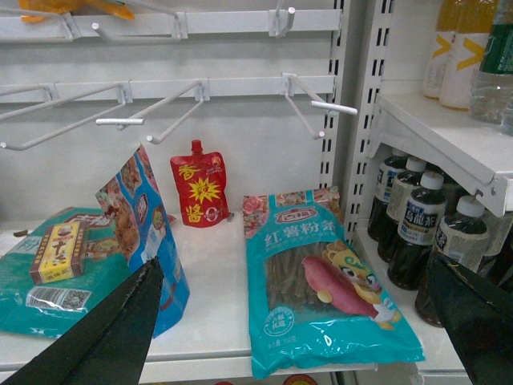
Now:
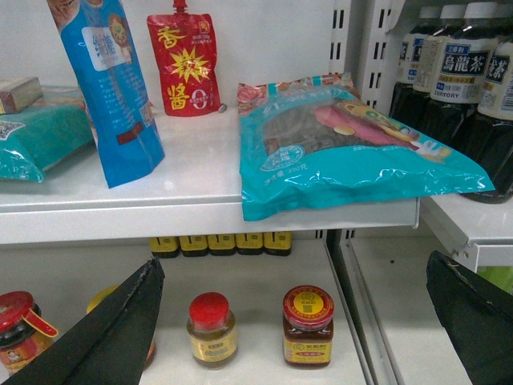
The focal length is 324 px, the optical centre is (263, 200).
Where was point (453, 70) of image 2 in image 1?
[412, 222]
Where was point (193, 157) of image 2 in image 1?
[211, 294]
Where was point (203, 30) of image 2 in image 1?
[215, 163]
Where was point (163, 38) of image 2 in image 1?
[183, 173]
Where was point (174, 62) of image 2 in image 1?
[191, 188]
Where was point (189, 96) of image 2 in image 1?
[203, 213]
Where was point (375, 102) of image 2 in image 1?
[359, 205]
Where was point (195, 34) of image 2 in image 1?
[208, 167]
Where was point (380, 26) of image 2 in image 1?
[361, 151]
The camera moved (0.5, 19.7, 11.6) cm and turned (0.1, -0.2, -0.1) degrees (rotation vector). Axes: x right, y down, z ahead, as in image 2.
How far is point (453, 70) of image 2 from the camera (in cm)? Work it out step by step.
In image 1: (412, 222)
Lens distortion: small
With the camera's turn undone = (412, 222) rotated by (-0.1, 0.2, 0.1) degrees = (413, 223)
Parallax in y = 223 − 70 = 153 px
Pixels from centre = 223 − 200 = 23 px
Depth = (focal length × move down − pixels from centre × move ahead) ÷ parallax = (324 × 19.7 − 23 × 11.6) ÷ 153 = (6382.8 − 266.8) ÷ 153 = 6116 ÷ 153 = 40.0 cm
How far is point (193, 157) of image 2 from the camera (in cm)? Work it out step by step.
In image 1: (211, 294)
Lens distortion: small
With the camera's turn undone = (211, 294) rotated by (-0.1, 0.2, 0.1) degrees = (212, 294)
Parallax in y = 294 − 157 = 137 px
Pixels from centre = 294 − 200 = 94 px
Depth = (focal length × move down − pixels from centre × move ahead) ÷ parallax = (324 × 19.7 − 94 × 11.6) ÷ 137 = (6382.8 − 1090.4) ÷ 137 = 5292.4 ÷ 137 = 38.6 cm
